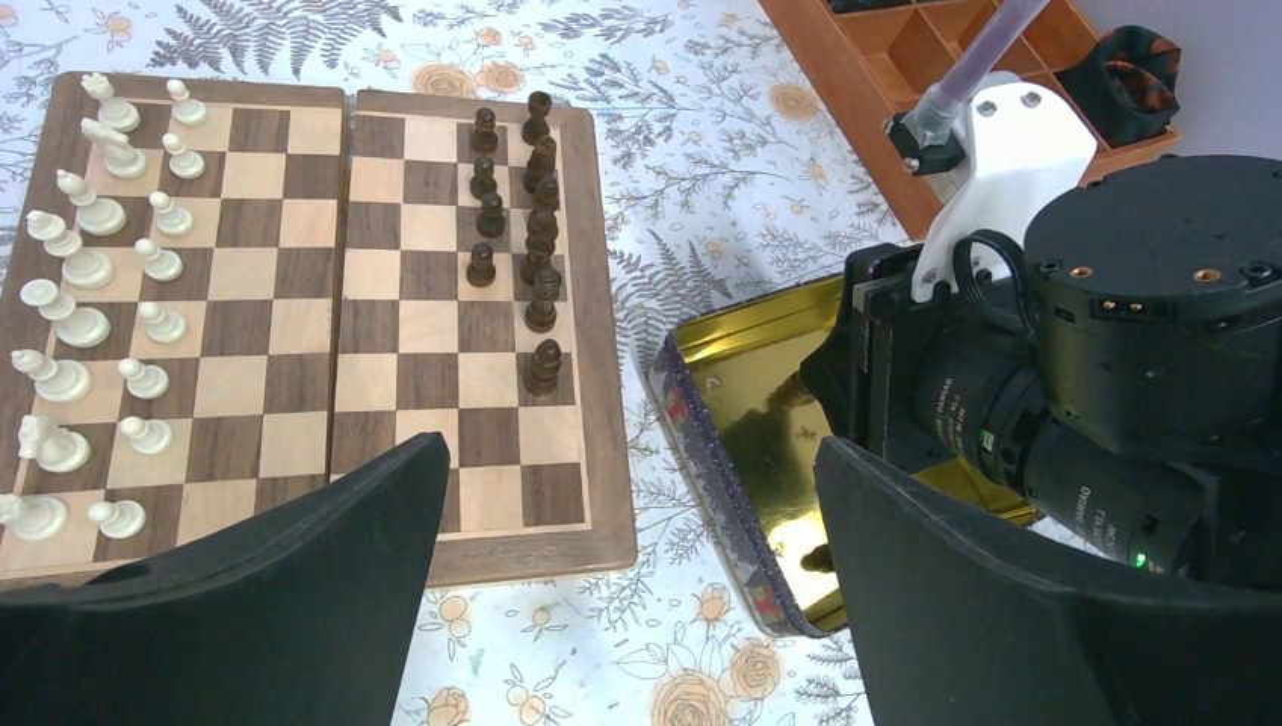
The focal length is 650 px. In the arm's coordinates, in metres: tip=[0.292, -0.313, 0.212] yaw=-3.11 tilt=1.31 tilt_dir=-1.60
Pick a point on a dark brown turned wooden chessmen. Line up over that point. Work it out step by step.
Dark brown turned wooden chessmen: pixel (540, 377)
Spot straight below the gripper: (549, 561)
Error right in the image ≈ -0.012 m
Error up in the image ≈ 0.087 m
Image right, in the arm's axes = (cos(yaw), sin(yaw)) = (cos(-3.11), sin(-3.11)) = (-1.000, -0.032)
Image up, in the arm's axes = (-sin(yaw), cos(yaw)) = (0.032, -1.000)
Move = error right × image right + error up × image up = -0.012 × (-1.000, -0.032) + 0.087 × (0.032, -1.000) = (0.015, -0.087) m
Target = tip + move = (0.292, -0.313) + (0.015, -0.087) = (0.307, -0.400) m
Length of the move = √(0.015² + (-0.087)²) = 0.088 m
Lined up before the move (within 0.02 m)? 0.088 ≥ 0.02, so no
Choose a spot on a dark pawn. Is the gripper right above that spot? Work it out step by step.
Dark pawn: pixel (535, 129)
Spot straight below the gripper: (549, 561)
Error right in the image ≈ -0.026 m
Error up in the image ≈ 0.251 m
Image right, in the arm's axes = (cos(yaw), sin(yaw)) = (cos(-3.11), sin(-3.11)) = (-1.000, -0.032)
Image up, in the arm's axes = (-sin(yaw), cos(yaw)) = (0.032, -1.000)
Move = error right × image right + error up × image up = -0.026 × (-1.000, -0.032) + 0.251 × (0.032, -1.000) = (0.034, -0.250) m
Target = tip + move = (0.292, -0.313) + (0.034, -0.250) = (0.326, -0.563) m
Length of the move = √(0.034² + (-0.250)²) = 0.252 m
Lined up (within 0.02 m)? 0.252 ≥ 0.02, so no
